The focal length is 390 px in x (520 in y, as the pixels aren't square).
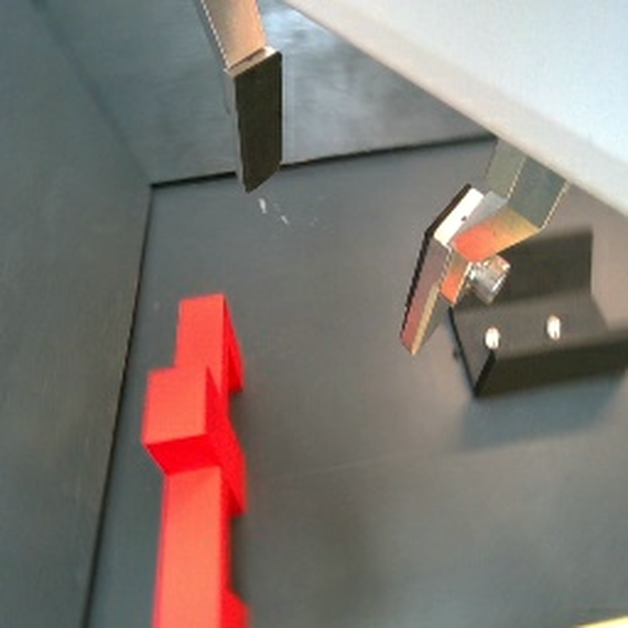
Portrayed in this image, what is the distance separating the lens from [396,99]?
16.27 inches

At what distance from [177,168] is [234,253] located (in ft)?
0.375

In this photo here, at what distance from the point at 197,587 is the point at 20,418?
153 millimetres

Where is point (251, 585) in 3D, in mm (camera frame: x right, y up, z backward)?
(-35, -128, -242)

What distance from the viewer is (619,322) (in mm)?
312

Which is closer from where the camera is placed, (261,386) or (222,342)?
(222,342)

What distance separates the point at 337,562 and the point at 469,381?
143 mm

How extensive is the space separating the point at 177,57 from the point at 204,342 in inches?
10.92

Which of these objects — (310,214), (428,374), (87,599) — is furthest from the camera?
(310,214)

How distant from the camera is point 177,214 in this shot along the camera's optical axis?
15.90 inches

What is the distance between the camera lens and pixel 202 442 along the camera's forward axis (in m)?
0.190

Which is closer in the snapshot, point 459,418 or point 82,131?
point 459,418

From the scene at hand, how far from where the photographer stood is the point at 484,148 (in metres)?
0.423

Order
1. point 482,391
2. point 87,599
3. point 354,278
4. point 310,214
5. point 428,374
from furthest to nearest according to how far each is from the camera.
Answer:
point 310,214 > point 354,278 > point 428,374 > point 482,391 > point 87,599

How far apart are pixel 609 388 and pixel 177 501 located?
1.015 feet

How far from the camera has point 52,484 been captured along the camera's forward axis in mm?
243

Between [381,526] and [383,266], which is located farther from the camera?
[383,266]

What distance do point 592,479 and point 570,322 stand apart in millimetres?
96

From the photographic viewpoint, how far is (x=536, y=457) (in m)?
0.267

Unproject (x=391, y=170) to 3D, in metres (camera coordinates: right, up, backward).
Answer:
(0.092, 0.119, -0.415)

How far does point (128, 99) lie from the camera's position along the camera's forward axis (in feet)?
1.335

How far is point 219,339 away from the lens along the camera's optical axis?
0.810 feet

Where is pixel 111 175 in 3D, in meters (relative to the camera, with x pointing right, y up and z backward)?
(-0.193, 0.105, -0.378)
